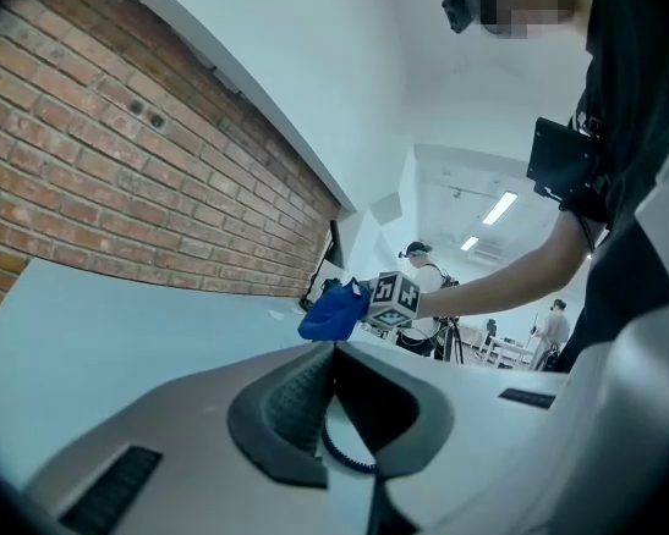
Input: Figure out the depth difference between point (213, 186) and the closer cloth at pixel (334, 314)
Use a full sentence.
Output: Point (213, 186) sits deeper in the scene than the cloth at pixel (334, 314), by 107 mm.
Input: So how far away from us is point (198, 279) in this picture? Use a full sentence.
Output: The distance from the camera to point (198, 279) comes out to 573 mm.
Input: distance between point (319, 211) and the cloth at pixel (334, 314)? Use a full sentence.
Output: The vector from point (319, 211) to the cloth at pixel (334, 314) has a length of 788 mm.
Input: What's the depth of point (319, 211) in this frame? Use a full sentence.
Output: The camera is separated from point (319, 211) by 1052 mm.
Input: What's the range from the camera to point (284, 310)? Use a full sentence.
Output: Point (284, 310) lies at roughly 810 mm from the camera.
